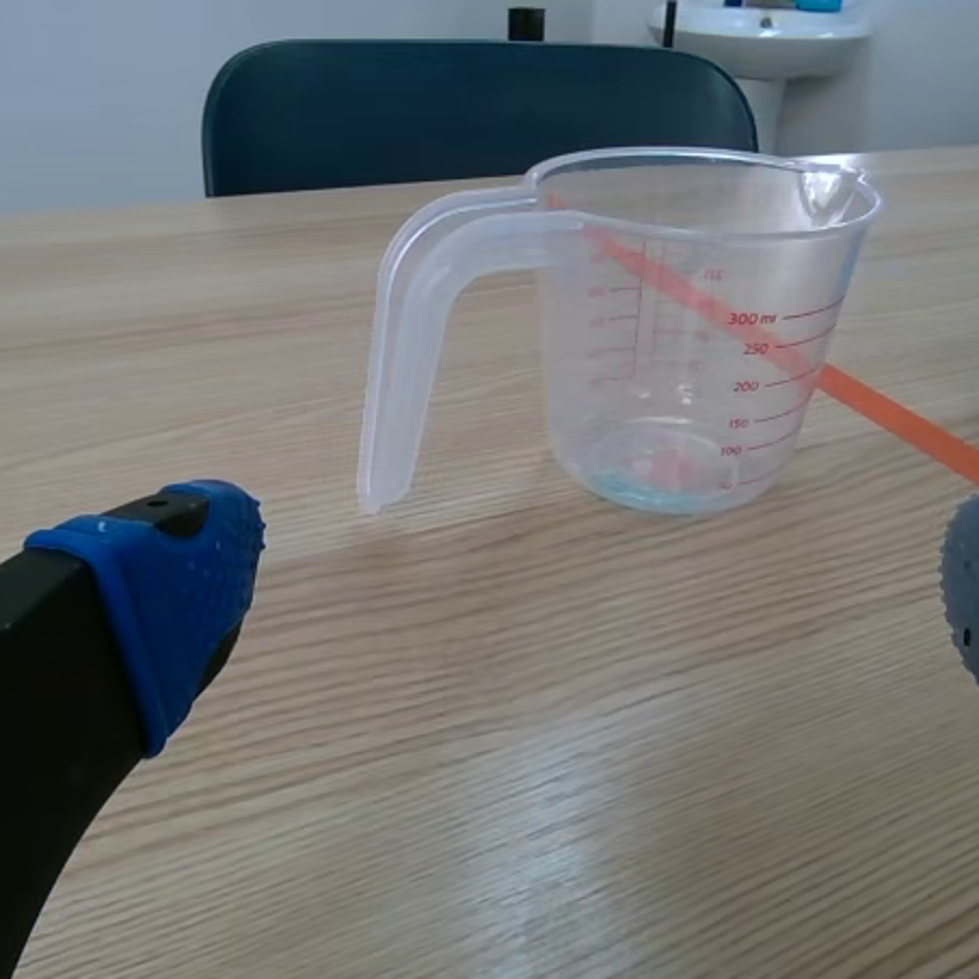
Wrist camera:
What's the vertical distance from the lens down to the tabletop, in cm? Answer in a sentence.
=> The camera is at 14.0 cm.
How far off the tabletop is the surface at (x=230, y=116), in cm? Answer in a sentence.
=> It's 3.5 cm up.
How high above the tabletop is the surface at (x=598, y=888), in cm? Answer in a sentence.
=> Its height is 0.0 cm.
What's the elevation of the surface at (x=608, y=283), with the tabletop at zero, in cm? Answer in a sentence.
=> It's 7.4 cm up.
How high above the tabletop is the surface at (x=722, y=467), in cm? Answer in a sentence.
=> It's 2.0 cm up.
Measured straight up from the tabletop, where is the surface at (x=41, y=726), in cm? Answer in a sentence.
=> It's 8.1 cm up.
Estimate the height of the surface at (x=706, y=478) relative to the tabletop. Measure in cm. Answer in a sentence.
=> Its height is 1.6 cm.
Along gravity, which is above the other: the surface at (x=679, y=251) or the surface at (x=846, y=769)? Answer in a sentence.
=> It's the surface at (x=679, y=251).
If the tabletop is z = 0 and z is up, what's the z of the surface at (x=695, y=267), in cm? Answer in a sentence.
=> It's 8.1 cm up.
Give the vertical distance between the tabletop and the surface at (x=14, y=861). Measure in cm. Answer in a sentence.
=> Its height is 7.3 cm.
